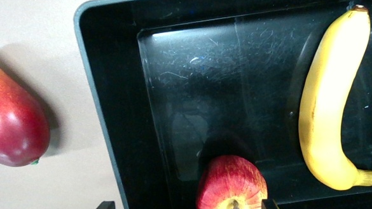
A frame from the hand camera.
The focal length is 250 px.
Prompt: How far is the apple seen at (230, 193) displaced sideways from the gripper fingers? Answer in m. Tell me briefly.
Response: 0.033 m right or so.

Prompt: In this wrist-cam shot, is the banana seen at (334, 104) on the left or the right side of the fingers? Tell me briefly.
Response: Going by the photo, right.

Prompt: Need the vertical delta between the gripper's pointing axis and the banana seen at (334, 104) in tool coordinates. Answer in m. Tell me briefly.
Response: About 0.065 m up.

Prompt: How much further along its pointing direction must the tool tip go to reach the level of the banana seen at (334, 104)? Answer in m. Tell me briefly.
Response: 0.071 m from the fingertips.

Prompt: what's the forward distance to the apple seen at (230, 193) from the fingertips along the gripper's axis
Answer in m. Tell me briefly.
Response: Close to 0.056 m.

